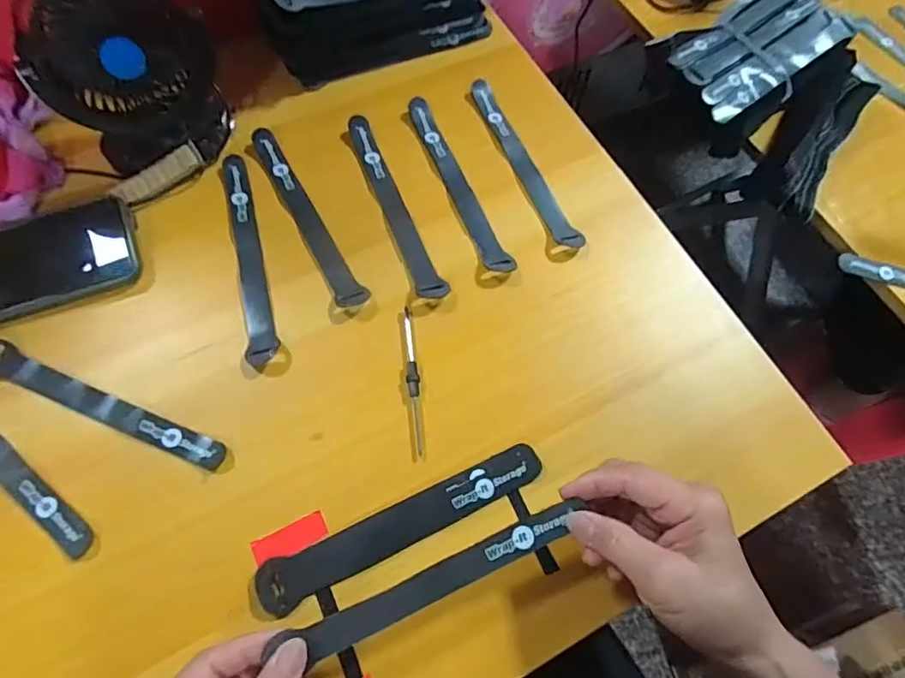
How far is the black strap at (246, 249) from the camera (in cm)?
43.3
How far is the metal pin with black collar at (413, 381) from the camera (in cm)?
39.6
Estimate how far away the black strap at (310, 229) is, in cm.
44.9
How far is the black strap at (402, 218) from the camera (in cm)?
45.5
